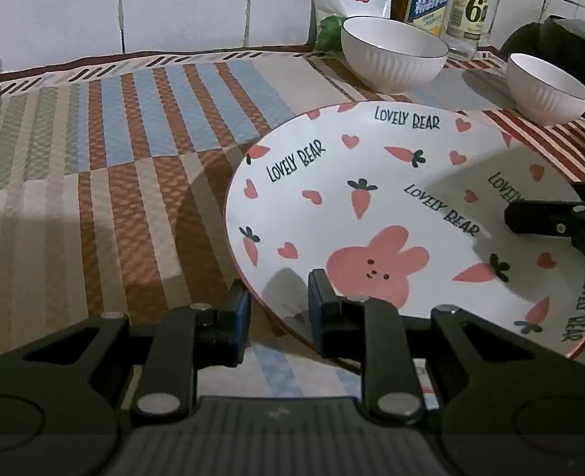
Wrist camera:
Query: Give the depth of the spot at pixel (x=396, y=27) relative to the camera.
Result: 42.9 centimeters.
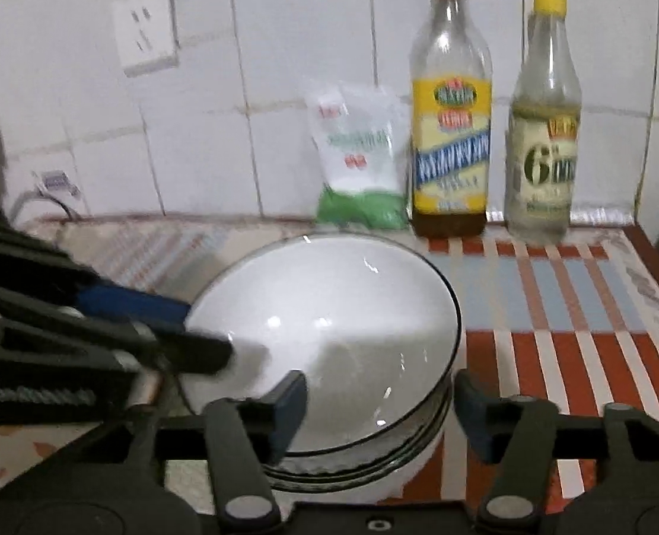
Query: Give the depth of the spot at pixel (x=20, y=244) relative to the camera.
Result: 15.2 centimeters.
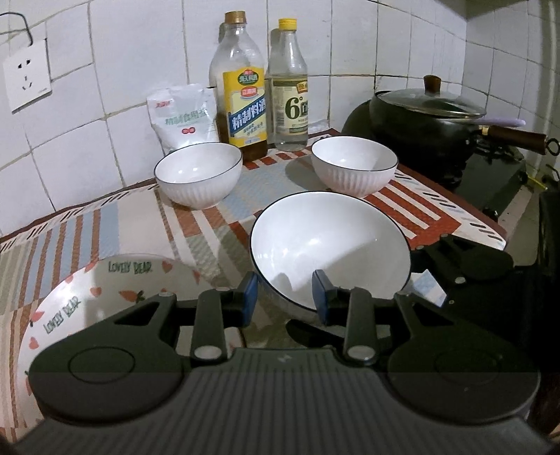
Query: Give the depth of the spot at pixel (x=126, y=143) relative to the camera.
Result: 37.3 centimeters.
